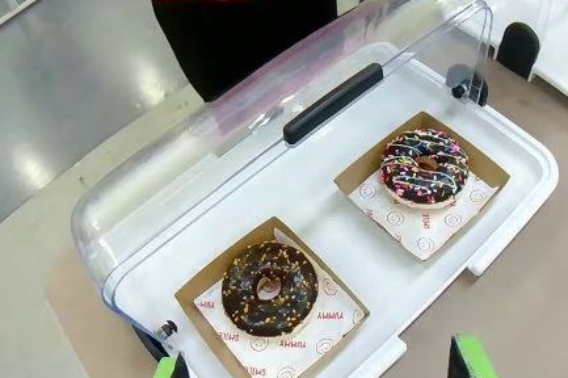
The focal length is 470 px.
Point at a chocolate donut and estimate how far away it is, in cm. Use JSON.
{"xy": [273, 316], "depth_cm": 42.6}
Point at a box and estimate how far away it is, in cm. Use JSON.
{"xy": [211, 273], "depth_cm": 46.3}
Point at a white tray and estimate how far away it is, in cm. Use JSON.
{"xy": [287, 184], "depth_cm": 52.8}
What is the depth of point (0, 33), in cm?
240.0
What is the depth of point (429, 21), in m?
0.38
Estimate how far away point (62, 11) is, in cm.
238.8
